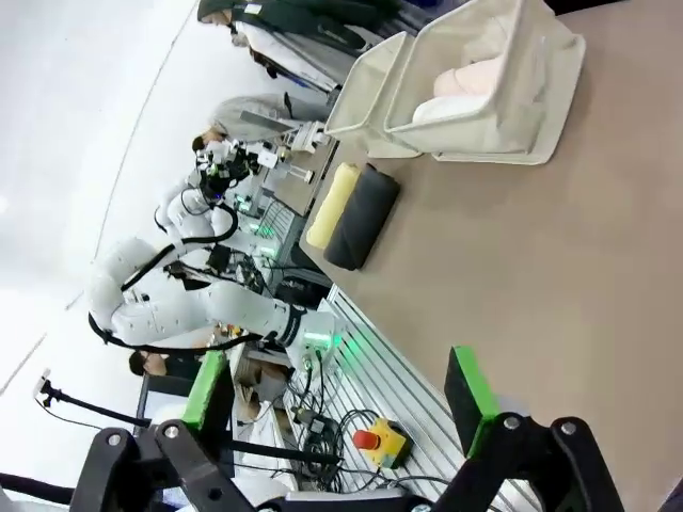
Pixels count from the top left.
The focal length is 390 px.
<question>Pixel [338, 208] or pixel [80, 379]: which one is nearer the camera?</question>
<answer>pixel [338, 208]</answer>
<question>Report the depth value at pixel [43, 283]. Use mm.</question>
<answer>3614</answer>
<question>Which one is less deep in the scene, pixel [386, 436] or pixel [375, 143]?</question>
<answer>pixel [386, 436]</answer>
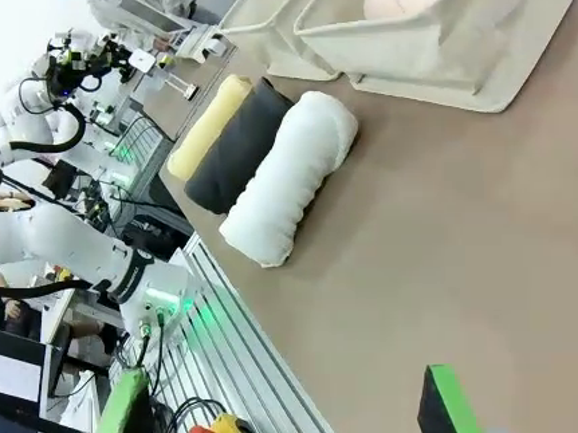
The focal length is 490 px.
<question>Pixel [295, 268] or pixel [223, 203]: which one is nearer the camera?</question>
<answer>pixel [295, 268]</answer>
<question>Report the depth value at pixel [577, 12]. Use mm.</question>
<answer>402</answer>
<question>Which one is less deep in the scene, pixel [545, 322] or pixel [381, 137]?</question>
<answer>pixel [545, 322]</answer>
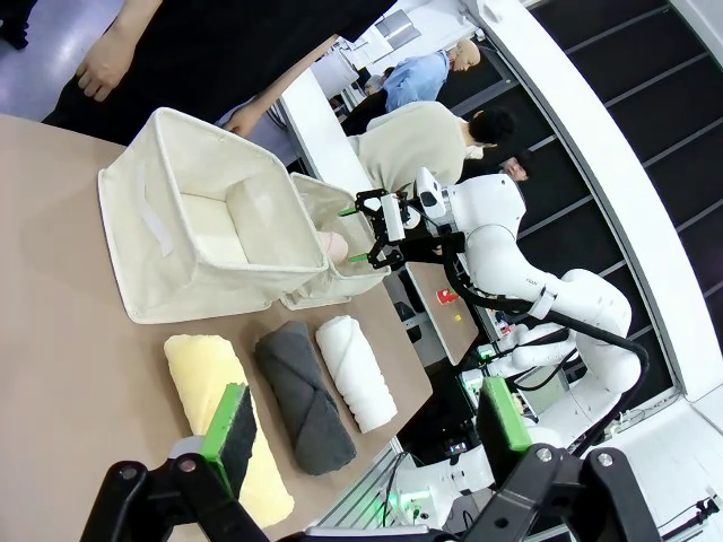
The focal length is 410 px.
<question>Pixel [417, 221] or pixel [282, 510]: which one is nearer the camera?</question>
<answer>pixel [282, 510]</answer>
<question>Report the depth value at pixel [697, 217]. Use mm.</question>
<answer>3184</answer>
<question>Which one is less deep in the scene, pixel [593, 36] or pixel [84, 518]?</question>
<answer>pixel [84, 518]</answer>
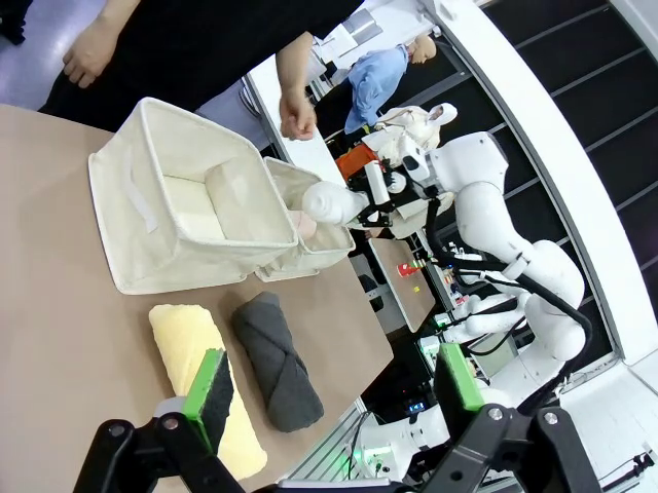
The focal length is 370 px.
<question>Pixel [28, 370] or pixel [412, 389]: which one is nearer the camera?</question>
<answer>pixel [28, 370]</answer>
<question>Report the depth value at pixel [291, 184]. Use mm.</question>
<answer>889</answer>
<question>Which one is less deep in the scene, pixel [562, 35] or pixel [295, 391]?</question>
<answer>pixel [295, 391]</answer>
